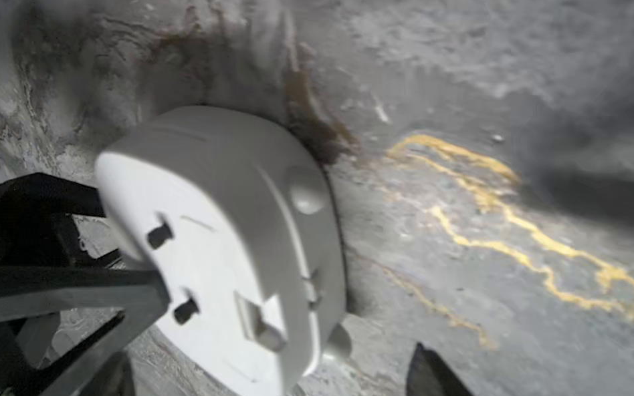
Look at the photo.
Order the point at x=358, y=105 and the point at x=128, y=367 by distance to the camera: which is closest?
The point at x=128, y=367
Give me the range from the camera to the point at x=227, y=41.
14.6 centimeters
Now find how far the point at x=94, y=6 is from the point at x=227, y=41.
8.6 centimeters
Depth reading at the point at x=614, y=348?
11.8 centimeters
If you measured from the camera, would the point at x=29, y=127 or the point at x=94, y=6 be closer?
The point at x=94, y=6
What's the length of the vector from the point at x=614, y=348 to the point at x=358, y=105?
8.1 centimeters
